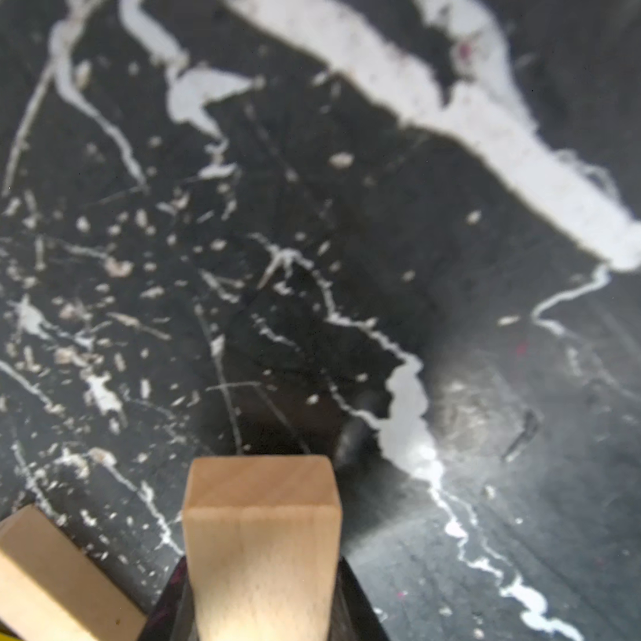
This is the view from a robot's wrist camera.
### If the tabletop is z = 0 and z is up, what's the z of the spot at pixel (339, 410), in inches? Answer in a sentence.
Measured up from the tabletop, the spot at pixel (339, 410) is at 0.0 in.

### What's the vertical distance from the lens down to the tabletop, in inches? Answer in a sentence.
The lens's height over the tabletop is 2.8 in.

